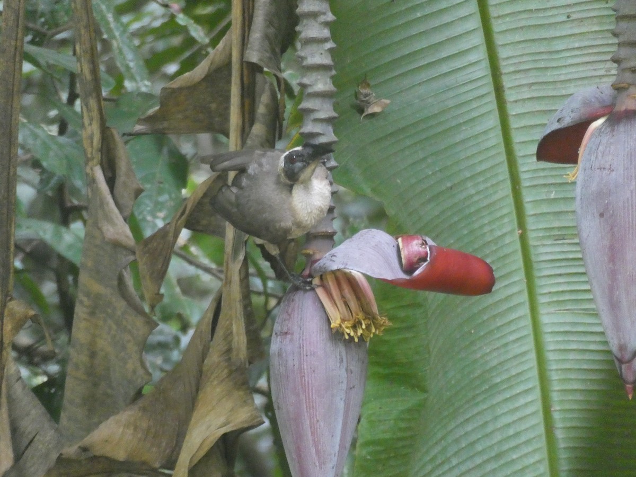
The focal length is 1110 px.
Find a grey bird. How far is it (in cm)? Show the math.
Position in the image: (273, 191)
Endpoints: (212, 197), (330, 185)
Size in pixels = sqrt((330 - 212)^2 + (197 - 185)^2) = 119 px
Actual size ≈ 12.0 cm
Distance from the camera = focal length * actual size / size in pixels = 1110 * 12.0 / 119 = 111.9 cm
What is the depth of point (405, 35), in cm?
114.8
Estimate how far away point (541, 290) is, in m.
1.097
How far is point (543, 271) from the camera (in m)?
1.100
